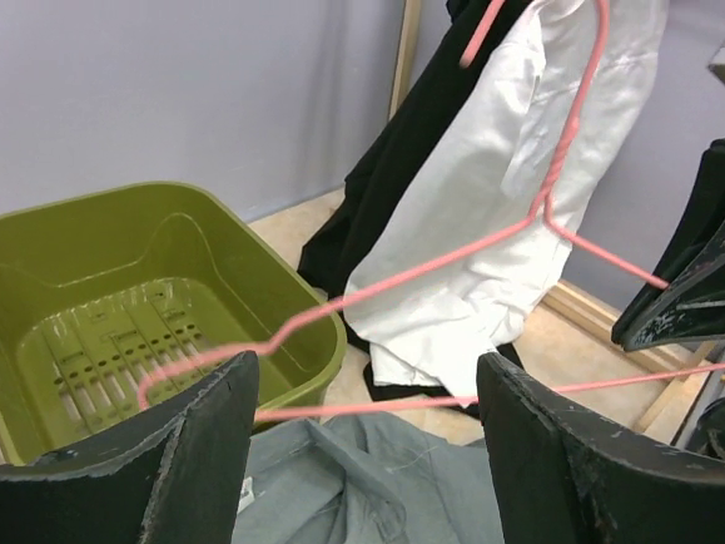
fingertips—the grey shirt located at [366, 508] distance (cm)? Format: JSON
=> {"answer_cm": 32.1}
